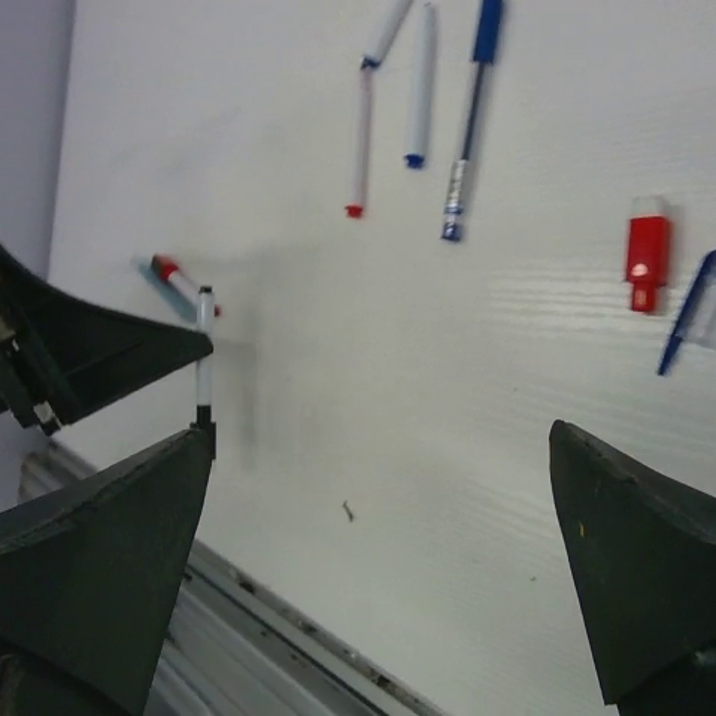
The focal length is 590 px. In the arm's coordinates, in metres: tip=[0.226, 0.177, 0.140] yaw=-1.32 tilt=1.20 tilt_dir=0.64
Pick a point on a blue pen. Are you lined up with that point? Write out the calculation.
Blue pen: at (452, 200)
Spot straight below the gripper: (592, 443)
Error right in the image ≈ -0.054 m
Error up in the image ≈ 0.114 m
Image right, in the arm's axes = (cos(yaw), sin(yaw)) = (cos(-1.32), sin(-1.32)) = (0.248, -0.969)
Image up, in the arm's axes = (-sin(yaw), cos(yaw)) = (0.969, 0.248)
Move = error right · image right + error up · image up = -0.054 · (0.248, -0.969) + 0.114 · (0.969, 0.248) = (0.097, 0.081) m
Target = tip + move = (0.226, 0.177) + (0.097, 0.081) = (0.323, 0.258) m
Length of the move = √(0.097² + 0.081²) = 0.126 m
Lined up (within 0.02 m)? 0.126 ≥ 0.02, so no
